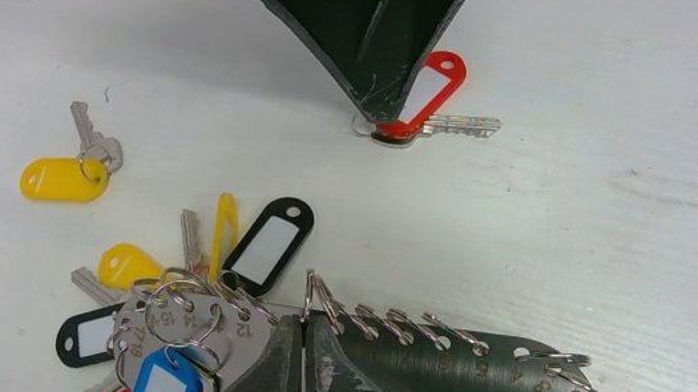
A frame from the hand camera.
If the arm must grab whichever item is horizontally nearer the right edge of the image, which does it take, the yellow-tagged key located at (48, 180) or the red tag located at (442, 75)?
the red tag
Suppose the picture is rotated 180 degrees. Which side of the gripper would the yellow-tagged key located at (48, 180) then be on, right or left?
right
